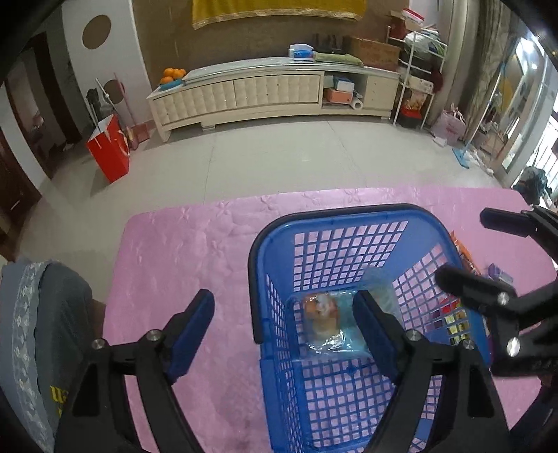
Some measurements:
Between the point at (254, 397) and the point at (424, 177), the one closer to the camera is the point at (254, 397).
Between the point at (212, 66) and the point at (443, 249), the one closer to the camera is the point at (443, 249).
Between the point at (359, 405) and the point at (376, 62), the one closer to the camera is the point at (359, 405).
Seen from the camera, the point at (271, 133) lies at a depth of 1214mm.
The distance separating the point at (376, 62) and the point at (254, 397) is roughly 1701mm.
